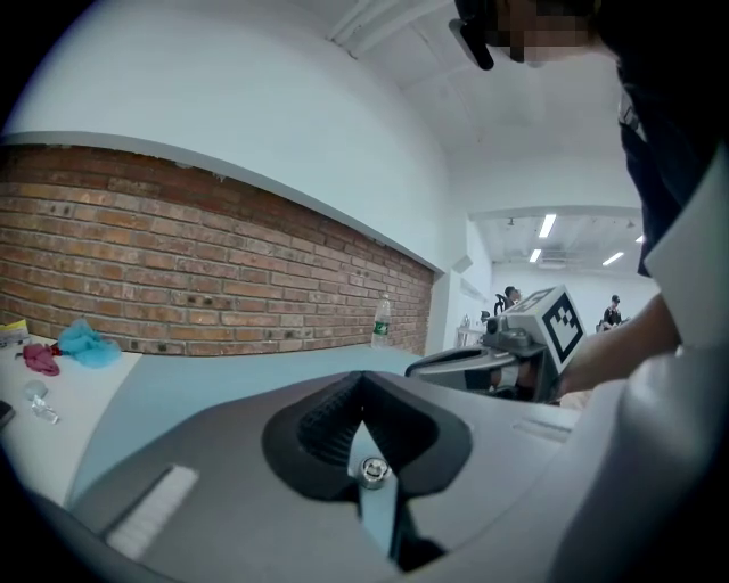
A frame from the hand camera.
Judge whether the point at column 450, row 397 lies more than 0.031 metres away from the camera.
yes
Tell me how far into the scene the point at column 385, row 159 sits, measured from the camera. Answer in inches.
The camera is 35.2 inches from the point at column 385, row 159.
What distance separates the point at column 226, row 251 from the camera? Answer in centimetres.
51.4 centimetres or so.
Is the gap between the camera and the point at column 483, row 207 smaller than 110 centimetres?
no
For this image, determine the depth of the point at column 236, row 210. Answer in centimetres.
Estimated at 51.9 centimetres.
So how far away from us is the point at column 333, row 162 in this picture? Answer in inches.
Somewhere near 25.5 inches.
